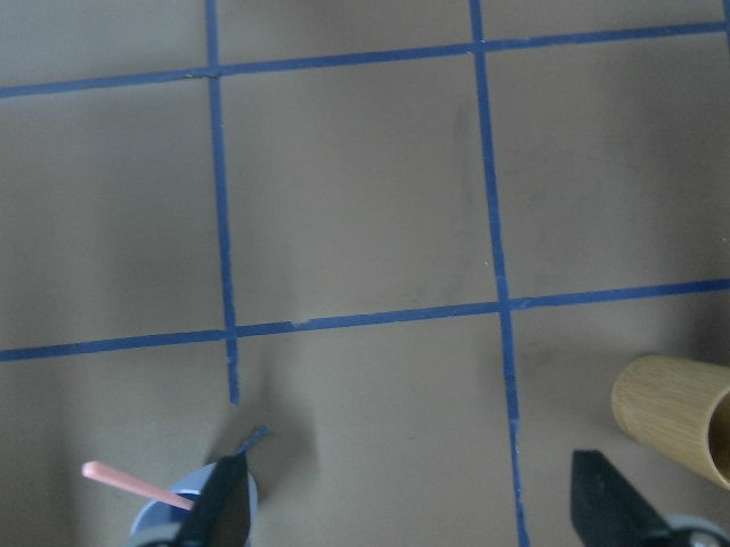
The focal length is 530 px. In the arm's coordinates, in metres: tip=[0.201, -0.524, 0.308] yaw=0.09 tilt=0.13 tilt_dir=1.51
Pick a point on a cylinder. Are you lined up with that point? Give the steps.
Cylinder: at (670, 401)
Spot straight below the gripper: (376, 350)
Offset right in the picture ≈ 0.213 m
Offset up in the picture ≈ -0.032 m
Picture right, in the arm's axes = (cos(yaw), sin(yaw)) = (cos(0.09), sin(0.09)) = (0.996, 0.090)
Picture up, in the arm's axes = (-sin(yaw), cos(yaw)) = (-0.090, 0.996)
Move = offset right · picture right + offset up · picture up = 0.213 · (0.996, 0.090) + (-0.032) · (-0.090, 0.996) = (0.215, -0.013) m
Target = tip + move = (0.201, -0.524) + (0.215, -0.013) = (0.416, -0.537) m
Distance to move = √(0.215² + (-0.013)²) = 0.215 m
Lined up (within 0.02 m)? 0.215 ≥ 0.02, so no
